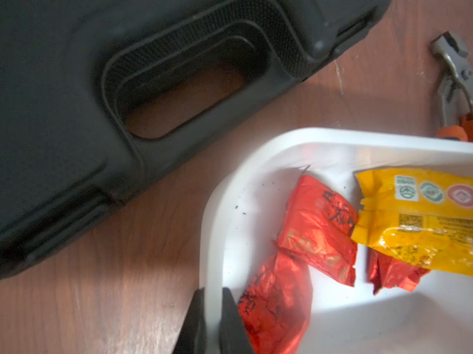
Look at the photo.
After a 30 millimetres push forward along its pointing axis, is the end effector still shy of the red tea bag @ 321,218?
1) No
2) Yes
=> 2)
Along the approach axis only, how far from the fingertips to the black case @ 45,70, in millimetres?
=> 10 millimetres
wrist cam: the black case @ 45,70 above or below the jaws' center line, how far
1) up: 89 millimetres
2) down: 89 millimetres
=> 1)
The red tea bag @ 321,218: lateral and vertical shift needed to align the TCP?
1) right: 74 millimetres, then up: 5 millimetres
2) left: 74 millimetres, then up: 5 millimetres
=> 1)
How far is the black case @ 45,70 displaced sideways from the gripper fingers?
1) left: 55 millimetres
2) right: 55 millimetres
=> 1)
